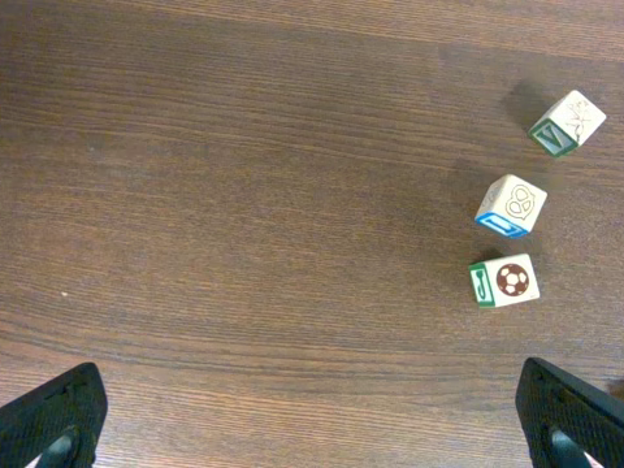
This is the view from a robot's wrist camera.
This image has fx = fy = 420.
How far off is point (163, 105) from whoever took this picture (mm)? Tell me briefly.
About 324 mm from the camera.

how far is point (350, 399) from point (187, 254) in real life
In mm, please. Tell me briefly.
153 mm or so.

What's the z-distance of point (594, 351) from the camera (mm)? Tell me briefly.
Approximately 295 mm.

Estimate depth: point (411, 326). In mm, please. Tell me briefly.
Depth: 297 mm.

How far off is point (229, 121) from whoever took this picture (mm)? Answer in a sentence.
The depth is 322 mm.

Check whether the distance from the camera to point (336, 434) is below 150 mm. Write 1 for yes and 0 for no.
0

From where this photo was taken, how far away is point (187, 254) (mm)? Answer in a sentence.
Point (187, 254) sits about 304 mm away.

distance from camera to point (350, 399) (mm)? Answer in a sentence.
I'd say 288 mm.

